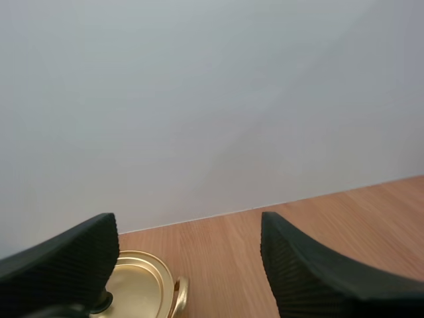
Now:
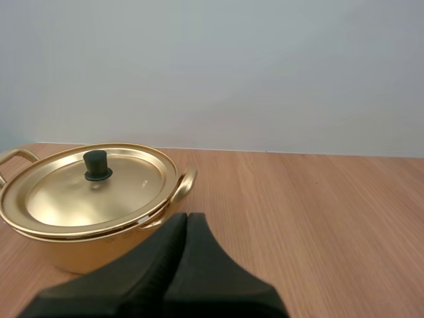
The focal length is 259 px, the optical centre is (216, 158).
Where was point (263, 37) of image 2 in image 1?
[225, 116]
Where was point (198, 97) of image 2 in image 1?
[178, 178]
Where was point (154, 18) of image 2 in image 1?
[123, 122]
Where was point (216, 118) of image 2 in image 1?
[199, 192]
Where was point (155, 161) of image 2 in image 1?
[149, 267]
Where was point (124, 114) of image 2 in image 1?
[112, 207]
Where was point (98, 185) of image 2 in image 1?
[103, 316]
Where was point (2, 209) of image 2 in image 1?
out of view
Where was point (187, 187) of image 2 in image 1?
[184, 302]
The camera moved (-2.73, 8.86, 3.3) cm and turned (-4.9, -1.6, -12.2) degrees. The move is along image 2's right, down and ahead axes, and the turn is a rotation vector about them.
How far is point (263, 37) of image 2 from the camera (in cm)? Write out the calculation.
In image 1: (225, 116)
Lens distortion: small
With the camera's turn undone = (225, 116) rotated by (4.9, 1.6, 12.2) degrees = (244, 97)
Disparity in y = 97 - 37 = 60 px
Pixels from centre = 97 - 158 = -61 px
Depth = (focal length * move down - pixels from centre * move ahead) / disparity = (259 * 8.86 - (-61) * 3.3) / 60 = (2294.74 - (-201.3)) / 60 = 2496.04 / 60 = 41.6 cm
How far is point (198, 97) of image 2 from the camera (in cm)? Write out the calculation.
In image 1: (178, 178)
Lens distortion: small
With the camera's turn undone = (178, 178) rotated by (4.9, 1.6, 12.2) degrees = (184, 148)
Disparity in y = 148 - 97 = 51 px
Pixels from centre = 148 - 158 = -10 px
Depth = (focal length * move down - pixels from centre * move ahead) / disparity = (259 * 8.86 - (-10) * 3.3) / 51 = (2294.74 - (-33)) / 51 = 2327.74 / 51 = 45.6 cm
